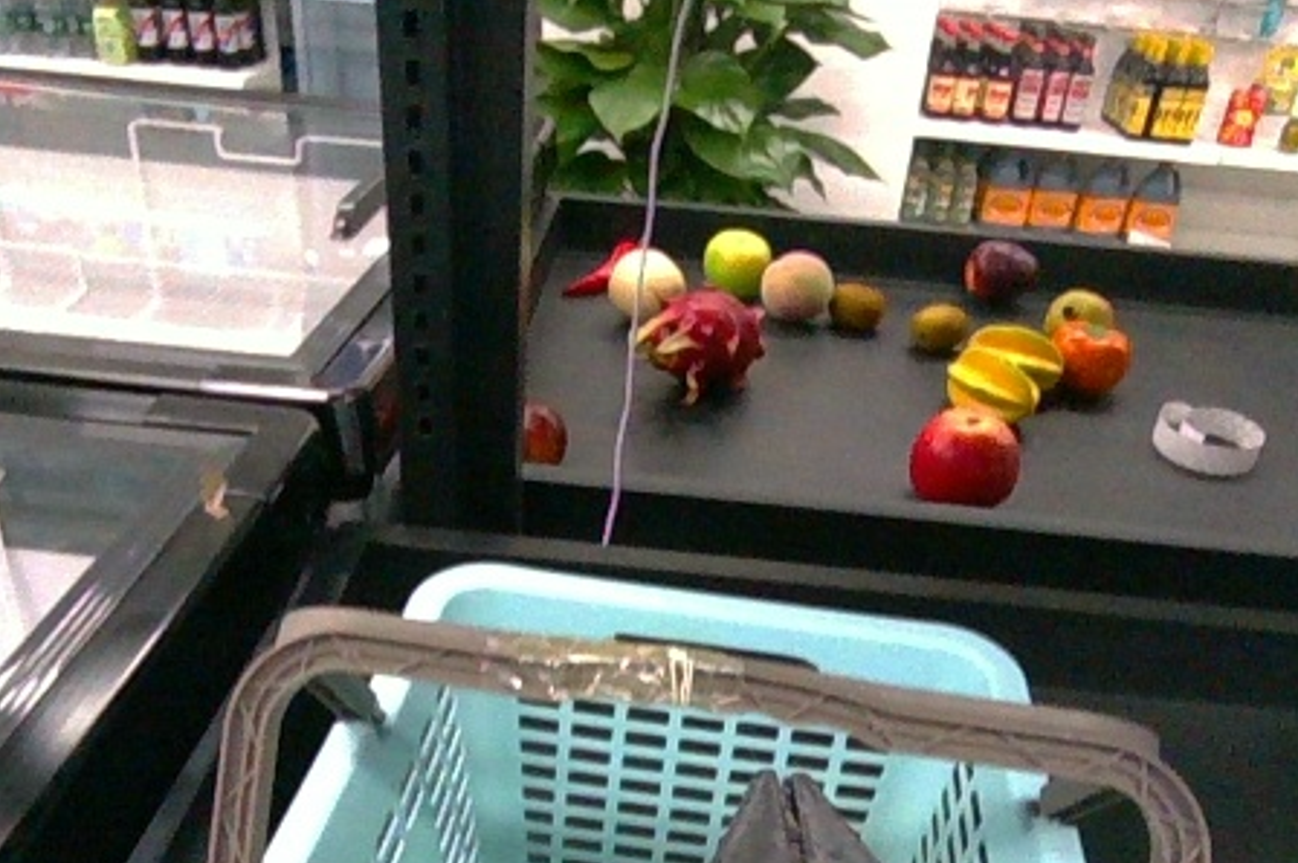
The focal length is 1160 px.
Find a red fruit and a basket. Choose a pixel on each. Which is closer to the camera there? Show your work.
Red fruit: pixel (966, 456), depth ≈ 102.0 cm
Basket: pixel (491, 849), depth ≈ 64.2 cm
Depths: 64.2 < 102.0
Closer to the camera: basket
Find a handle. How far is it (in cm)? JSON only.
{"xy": [328, 644], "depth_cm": 33.8}
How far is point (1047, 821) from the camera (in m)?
0.44
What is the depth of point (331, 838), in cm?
41.9
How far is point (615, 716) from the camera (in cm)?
59.2
